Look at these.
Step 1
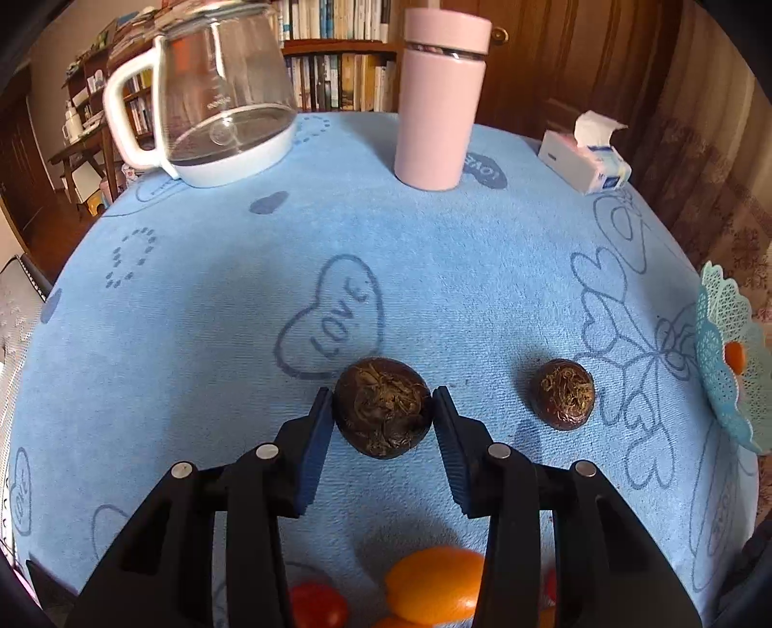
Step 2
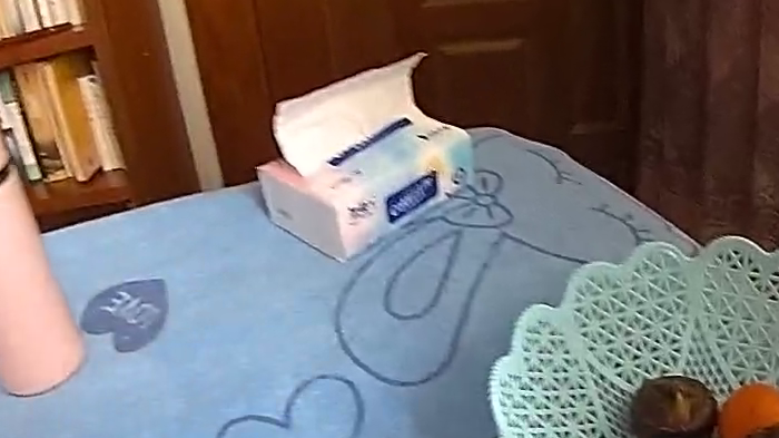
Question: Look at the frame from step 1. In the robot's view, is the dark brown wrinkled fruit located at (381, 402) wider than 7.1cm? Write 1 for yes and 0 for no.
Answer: 0

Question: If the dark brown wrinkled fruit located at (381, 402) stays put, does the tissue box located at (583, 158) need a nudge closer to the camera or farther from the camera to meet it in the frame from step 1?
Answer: closer

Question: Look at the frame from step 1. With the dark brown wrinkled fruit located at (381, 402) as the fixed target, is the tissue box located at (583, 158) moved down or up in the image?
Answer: down

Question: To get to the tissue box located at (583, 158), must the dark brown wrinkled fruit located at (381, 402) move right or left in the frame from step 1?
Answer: right

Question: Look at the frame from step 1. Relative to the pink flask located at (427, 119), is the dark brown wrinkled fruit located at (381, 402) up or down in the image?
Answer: down

